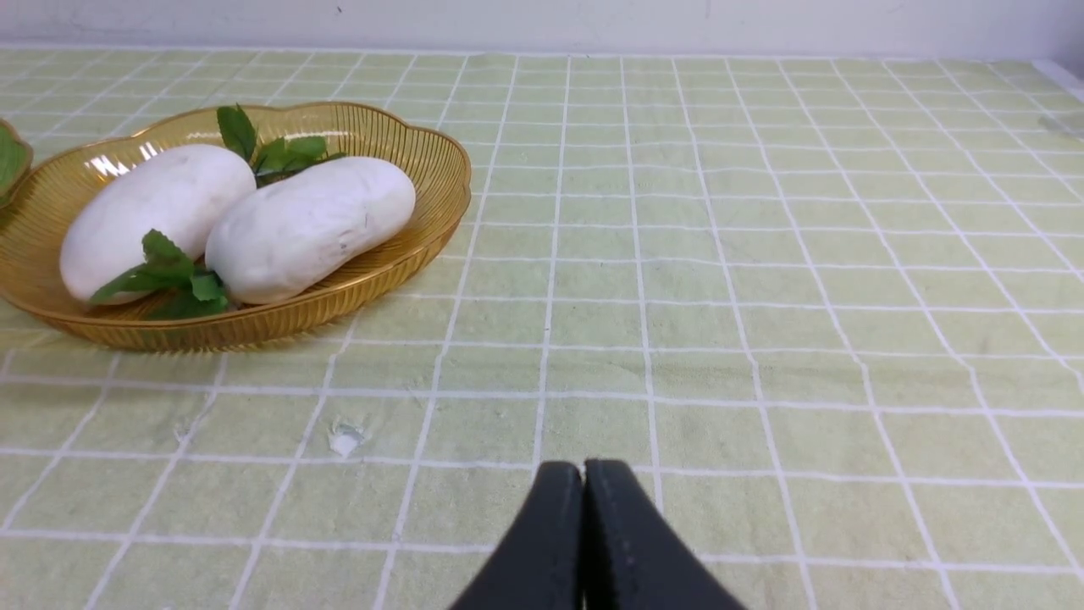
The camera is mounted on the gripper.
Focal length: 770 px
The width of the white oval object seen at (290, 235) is 5 centimeters.
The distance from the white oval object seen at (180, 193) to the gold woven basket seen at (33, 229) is 9 centimeters.
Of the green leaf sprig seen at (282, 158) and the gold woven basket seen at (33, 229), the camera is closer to the gold woven basket.
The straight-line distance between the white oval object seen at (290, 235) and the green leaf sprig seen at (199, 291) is 5 centimeters.
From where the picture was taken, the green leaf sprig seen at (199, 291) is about 35 centimeters away.
